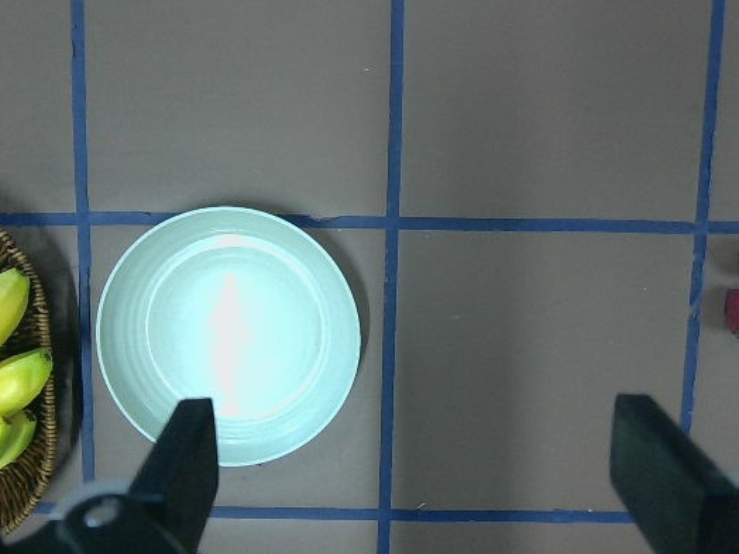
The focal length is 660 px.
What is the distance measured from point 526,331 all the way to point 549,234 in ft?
0.26

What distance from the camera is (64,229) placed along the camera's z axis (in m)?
0.51

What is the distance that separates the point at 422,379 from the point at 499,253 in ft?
0.39

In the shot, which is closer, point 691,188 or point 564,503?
point 691,188

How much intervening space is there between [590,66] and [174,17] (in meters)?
0.32

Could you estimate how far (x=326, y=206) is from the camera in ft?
1.66

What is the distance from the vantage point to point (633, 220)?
51.0 centimetres

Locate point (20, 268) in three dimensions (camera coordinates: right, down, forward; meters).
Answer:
(-0.254, -0.006, 0.478)

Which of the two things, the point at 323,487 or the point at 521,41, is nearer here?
the point at 521,41

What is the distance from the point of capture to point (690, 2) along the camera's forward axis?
0.49 m

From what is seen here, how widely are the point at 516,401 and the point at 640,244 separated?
15.6 centimetres

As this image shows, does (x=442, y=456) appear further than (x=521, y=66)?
Yes

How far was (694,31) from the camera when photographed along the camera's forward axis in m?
0.49

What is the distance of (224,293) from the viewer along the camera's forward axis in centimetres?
51.1

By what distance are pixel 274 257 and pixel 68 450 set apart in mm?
232

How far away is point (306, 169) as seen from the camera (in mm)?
503

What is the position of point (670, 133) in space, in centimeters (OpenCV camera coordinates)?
(23.0, -11.0, 50.1)

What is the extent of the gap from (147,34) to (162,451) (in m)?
0.45

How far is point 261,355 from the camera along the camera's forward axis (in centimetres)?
51.8

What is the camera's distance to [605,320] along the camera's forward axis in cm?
52.1

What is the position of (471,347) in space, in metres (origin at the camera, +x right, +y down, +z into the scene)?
(0.081, 0.055, 0.523)
